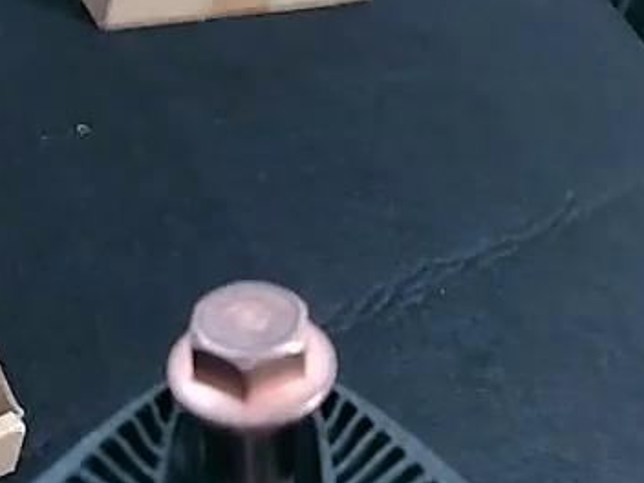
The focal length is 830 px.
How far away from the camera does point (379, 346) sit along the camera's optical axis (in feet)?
1.178

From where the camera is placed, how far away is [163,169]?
0.365m

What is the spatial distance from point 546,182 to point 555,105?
0.234ft

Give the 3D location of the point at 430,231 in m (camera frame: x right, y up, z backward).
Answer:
(0.054, 0.005, -0.410)

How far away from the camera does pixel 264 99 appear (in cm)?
41.5

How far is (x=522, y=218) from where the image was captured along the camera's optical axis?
0.442 meters

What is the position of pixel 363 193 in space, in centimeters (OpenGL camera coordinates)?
(2.0, 2.4, -40.6)

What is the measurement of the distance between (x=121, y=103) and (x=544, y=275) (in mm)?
223

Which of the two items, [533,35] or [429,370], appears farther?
[533,35]

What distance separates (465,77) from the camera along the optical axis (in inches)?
19.49

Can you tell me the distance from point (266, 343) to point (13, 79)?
29.3 centimetres

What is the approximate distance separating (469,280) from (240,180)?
0.394 ft

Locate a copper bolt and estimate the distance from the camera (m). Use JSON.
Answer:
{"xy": [255, 361], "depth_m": 0.105}

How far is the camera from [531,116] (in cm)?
49.9

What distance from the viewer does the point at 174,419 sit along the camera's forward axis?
10.8 centimetres

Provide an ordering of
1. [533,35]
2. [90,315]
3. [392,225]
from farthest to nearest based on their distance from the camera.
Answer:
1. [533,35]
2. [392,225]
3. [90,315]

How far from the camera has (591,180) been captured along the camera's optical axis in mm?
485

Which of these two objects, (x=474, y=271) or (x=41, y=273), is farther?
(x=474, y=271)
